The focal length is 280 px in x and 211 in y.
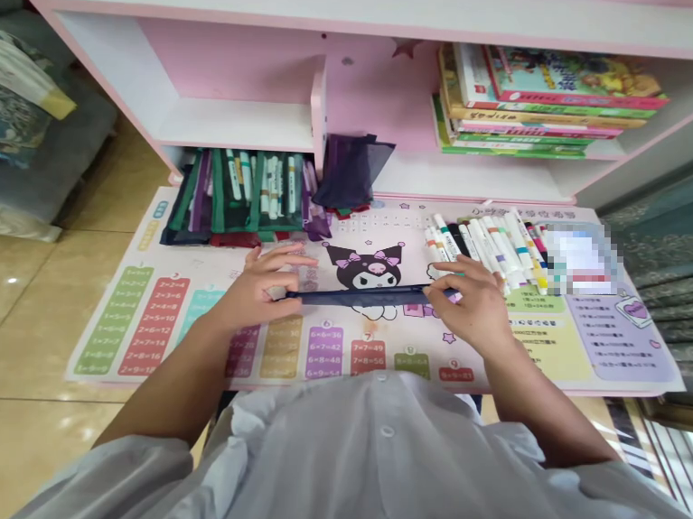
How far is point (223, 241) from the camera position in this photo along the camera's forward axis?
430mm

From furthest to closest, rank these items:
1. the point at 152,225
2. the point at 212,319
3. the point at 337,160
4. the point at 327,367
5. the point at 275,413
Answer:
1. the point at 337,160
2. the point at 152,225
3. the point at 327,367
4. the point at 212,319
5. the point at 275,413

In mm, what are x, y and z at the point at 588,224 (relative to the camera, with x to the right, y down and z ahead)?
(454, -87, 526)

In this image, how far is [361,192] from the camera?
46.6 centimetres

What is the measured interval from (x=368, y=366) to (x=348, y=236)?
26.2 cm

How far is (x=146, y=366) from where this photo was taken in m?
0.356

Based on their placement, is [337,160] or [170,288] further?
[337,160]

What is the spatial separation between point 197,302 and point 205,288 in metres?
0.030

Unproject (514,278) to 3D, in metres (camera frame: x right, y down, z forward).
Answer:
(0.250, 0.038, 0.420)

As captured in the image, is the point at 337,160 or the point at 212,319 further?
the point at 337,160

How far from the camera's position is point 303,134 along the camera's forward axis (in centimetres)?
45.1

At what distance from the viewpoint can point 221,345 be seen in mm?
313

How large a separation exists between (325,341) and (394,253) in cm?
21.1

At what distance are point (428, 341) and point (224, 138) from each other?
20.19 inches

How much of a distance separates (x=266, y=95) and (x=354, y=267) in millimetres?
413

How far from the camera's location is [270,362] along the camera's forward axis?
0.371 meters

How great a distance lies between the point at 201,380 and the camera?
30.6 centimetres

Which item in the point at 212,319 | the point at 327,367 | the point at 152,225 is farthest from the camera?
the point at 152,225

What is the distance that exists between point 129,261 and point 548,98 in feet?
2.045

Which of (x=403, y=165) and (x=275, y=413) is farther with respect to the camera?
(x=403, y=165)

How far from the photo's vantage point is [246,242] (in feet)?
1.440

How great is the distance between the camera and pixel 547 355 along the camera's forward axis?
0.406 meters

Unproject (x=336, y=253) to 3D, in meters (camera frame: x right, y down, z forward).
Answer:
(-0.016, -0.013, 0.456)
